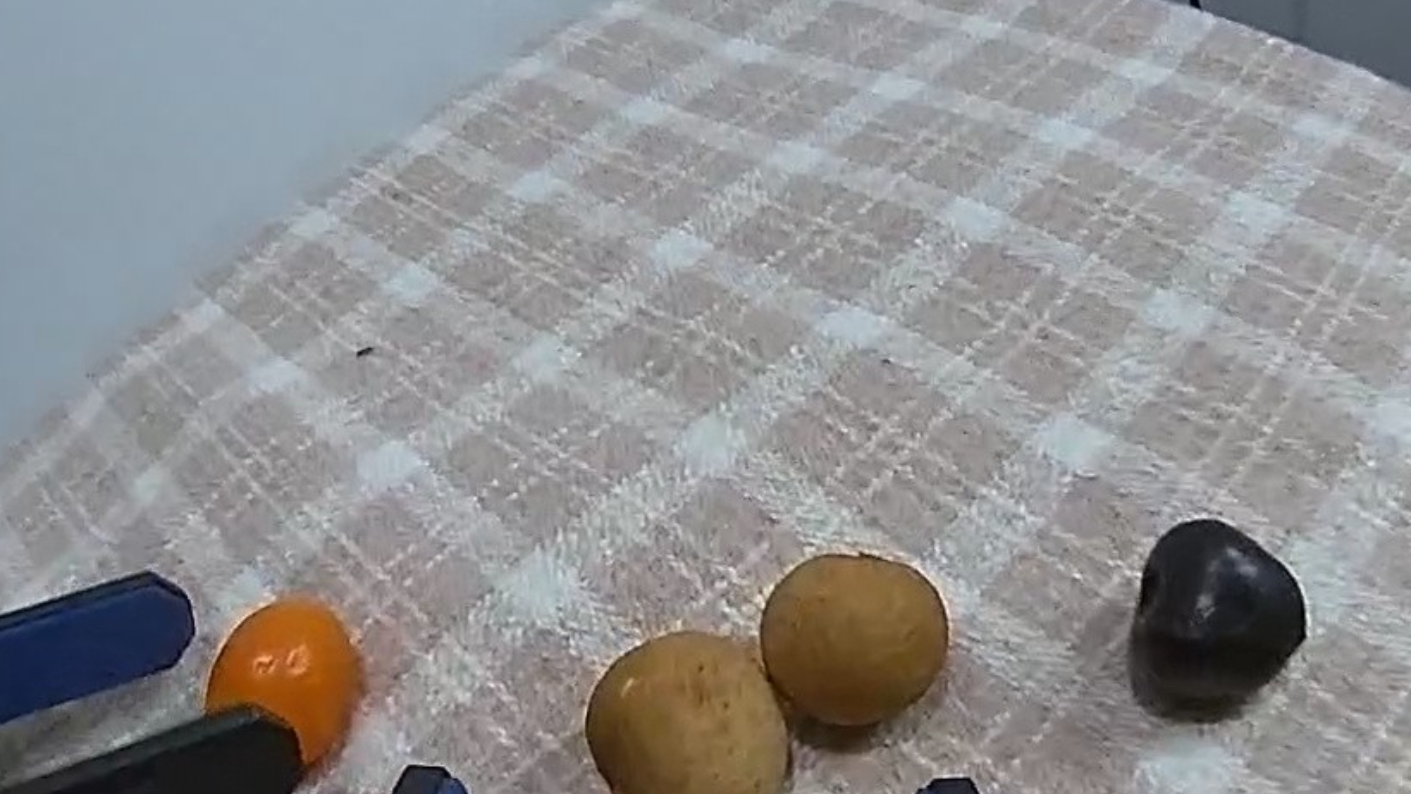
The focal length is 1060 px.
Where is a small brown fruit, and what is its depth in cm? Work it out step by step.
Pixel: (854, 627)
Edge pixels: (761, 640), (948, 640)
Span in pixels = 948 - 761 = 187 px
Real span ≈ 2.6 cm
Distance = focal length × real span / span in pixels = 1060 × 2.6 / 187 = 14.7 cm
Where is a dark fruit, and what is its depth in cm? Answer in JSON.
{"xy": [1217, 603], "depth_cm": 12.9}
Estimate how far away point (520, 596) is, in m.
0.176
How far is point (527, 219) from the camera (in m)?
0.244
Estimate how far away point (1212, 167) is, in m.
0.201
